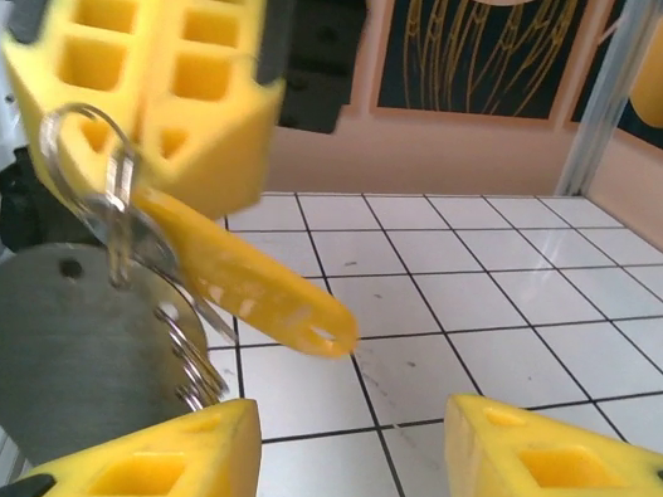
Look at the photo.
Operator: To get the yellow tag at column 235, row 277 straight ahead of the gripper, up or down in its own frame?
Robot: up
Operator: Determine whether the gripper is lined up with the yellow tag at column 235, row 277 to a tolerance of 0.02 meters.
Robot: nope
